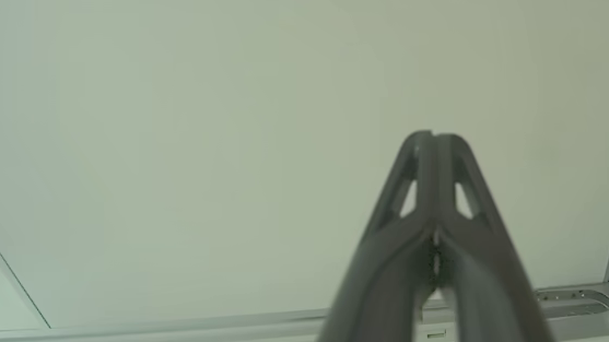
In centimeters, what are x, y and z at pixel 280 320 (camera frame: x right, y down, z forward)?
(-4.2, 30.2, 117.3)

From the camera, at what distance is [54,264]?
113.7cm

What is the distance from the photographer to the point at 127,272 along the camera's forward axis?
1.137 meters

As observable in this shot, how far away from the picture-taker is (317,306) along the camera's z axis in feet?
3.797

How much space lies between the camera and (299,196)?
981 mm

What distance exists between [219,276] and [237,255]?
0.074 metres

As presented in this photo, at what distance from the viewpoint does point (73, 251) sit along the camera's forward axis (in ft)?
3.642

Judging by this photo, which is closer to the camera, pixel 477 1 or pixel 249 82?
pixel 477 1

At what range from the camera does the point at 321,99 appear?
2.794 feet

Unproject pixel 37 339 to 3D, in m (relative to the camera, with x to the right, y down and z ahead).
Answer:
(-0.523, 0.331, 1.245)

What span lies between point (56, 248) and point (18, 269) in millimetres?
100

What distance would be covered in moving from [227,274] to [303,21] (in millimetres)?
559

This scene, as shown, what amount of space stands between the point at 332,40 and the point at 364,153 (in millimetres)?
213

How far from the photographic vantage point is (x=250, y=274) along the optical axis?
44.10 inches

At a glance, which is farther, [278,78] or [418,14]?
[278,78]

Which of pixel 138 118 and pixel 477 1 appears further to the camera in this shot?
pixel 138 118

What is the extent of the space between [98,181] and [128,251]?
0.556ft

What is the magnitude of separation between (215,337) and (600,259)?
0.786 metres

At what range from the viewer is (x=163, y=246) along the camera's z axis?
3.554 ft

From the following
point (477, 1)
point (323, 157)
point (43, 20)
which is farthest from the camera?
point (323, 157)

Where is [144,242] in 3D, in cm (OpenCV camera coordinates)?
(-28.2, 12.5, 108.2)

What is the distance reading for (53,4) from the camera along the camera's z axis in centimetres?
79.5

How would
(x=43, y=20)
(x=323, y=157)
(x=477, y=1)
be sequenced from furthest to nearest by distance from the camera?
(x=323, y=157) > (x=43, y=20) > (x=477, y=1)
